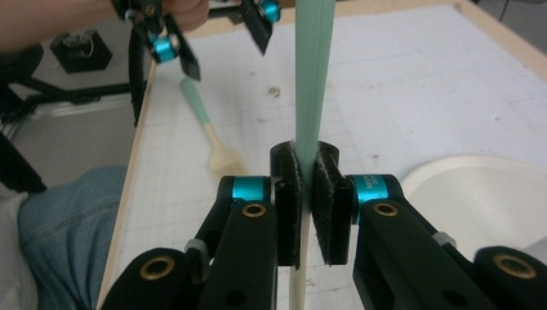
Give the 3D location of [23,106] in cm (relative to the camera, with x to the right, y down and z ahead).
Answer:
(-120.1, -22.9, 133.8)

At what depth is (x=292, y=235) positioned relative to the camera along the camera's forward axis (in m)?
0.081

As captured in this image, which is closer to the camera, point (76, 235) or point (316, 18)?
point (316, 18)

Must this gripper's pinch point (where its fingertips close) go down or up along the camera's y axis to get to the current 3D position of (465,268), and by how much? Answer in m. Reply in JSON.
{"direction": "down", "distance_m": 0.017}

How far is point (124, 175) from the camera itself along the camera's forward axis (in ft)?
1.238

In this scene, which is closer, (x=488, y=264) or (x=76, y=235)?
(x=488, y=264)

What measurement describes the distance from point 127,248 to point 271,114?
0.209 metres

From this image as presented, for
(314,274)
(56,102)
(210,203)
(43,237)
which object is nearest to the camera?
(314,274)

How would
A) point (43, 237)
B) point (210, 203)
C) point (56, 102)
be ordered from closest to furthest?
1. point (210, 203)
2. point (43, 237)
3. point (56, 102)

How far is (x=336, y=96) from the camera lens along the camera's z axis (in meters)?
0.359

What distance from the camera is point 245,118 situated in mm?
344

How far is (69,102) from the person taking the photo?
1.395 metres

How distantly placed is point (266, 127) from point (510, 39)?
0.393 m

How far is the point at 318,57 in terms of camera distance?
72 mm

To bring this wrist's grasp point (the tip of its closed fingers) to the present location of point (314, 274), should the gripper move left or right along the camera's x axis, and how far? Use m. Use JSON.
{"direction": "right", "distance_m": 0.024}

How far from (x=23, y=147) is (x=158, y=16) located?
1.453m

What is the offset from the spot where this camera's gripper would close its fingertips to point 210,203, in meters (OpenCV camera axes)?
(-0.070, 0.041, 0.160)

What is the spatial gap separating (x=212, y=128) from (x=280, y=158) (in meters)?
0.253

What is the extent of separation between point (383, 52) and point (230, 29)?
0.849ft

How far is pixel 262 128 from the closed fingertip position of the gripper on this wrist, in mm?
223

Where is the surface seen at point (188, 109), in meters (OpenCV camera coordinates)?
(-0.109, -0.058, 0.361)

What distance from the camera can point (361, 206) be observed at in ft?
0.253

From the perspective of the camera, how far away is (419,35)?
1.426 feet

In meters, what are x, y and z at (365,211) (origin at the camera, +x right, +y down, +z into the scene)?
(0.023, 0.014, 0.069)

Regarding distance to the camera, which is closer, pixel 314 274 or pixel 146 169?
pixel 314 274

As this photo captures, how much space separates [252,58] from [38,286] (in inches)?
15.51

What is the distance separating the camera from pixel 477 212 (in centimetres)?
23.8
